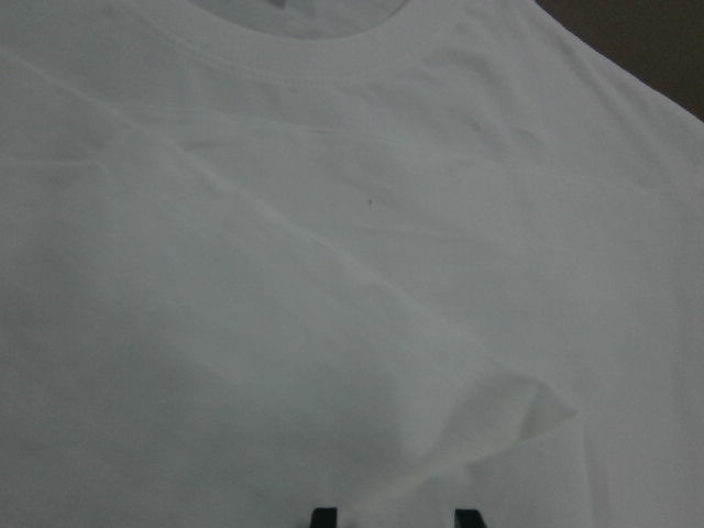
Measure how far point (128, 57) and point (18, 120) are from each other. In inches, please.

roughly 1.8in

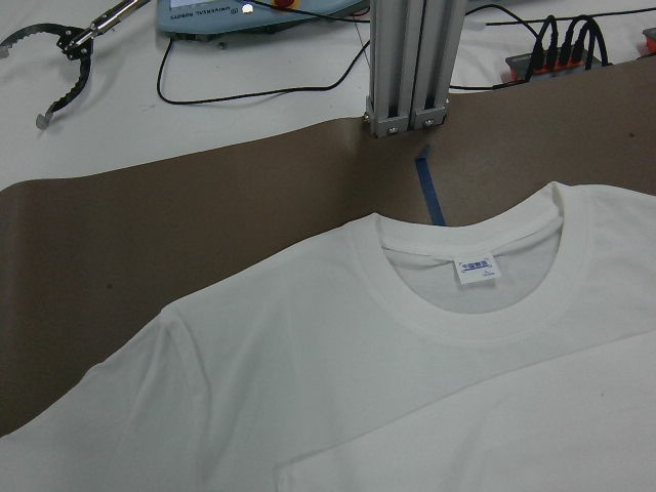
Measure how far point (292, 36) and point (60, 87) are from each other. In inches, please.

roughly 12.5in

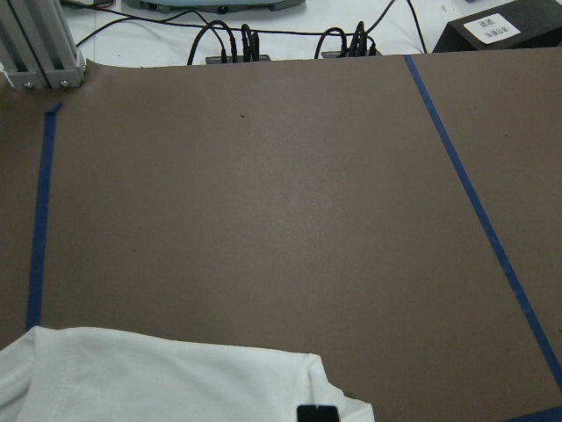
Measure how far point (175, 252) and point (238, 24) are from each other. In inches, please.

roughly 17.9in

